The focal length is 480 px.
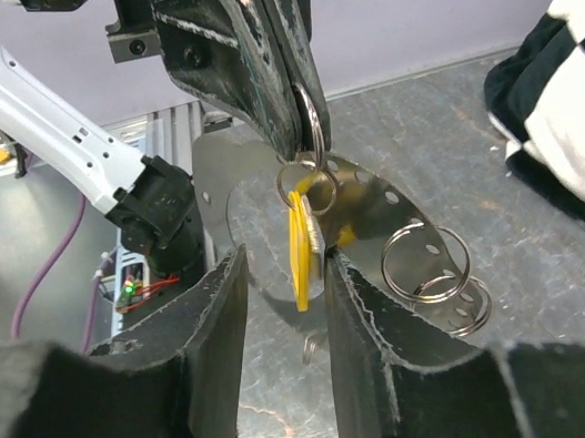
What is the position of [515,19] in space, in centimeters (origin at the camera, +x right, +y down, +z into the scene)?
(37.1, -33.2, 78.1)

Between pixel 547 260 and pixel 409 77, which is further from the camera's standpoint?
pixel 409 77

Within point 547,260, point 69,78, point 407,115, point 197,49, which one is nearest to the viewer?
point 197,49

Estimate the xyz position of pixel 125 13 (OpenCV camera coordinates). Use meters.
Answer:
(-0.062, -0.077, 0.176)

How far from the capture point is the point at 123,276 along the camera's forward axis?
1.950ft

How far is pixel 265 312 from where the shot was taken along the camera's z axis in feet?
1.756

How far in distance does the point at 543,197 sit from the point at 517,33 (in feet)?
1.278

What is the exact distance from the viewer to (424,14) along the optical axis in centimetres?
74.8

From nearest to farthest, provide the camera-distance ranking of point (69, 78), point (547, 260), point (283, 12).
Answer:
point (283, 12)
point (547, 260)
point (69, 78)

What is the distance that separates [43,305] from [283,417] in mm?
333

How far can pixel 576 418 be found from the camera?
0.030 meters

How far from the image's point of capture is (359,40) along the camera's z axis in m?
0.762

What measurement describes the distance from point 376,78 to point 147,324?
79.3 cm

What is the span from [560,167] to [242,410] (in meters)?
0.428

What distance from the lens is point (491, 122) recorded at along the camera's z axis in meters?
0.650

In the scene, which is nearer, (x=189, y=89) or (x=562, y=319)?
(x=189, y=89)

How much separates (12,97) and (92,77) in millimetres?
337

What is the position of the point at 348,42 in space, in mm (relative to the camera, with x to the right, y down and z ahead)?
(90, -284, 761)

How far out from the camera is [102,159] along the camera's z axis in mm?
462

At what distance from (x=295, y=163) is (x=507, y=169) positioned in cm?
53.9

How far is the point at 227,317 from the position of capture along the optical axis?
0.313ft

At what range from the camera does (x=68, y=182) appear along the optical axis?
0.719 meters

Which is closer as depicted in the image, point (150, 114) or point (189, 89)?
point (189, 89)
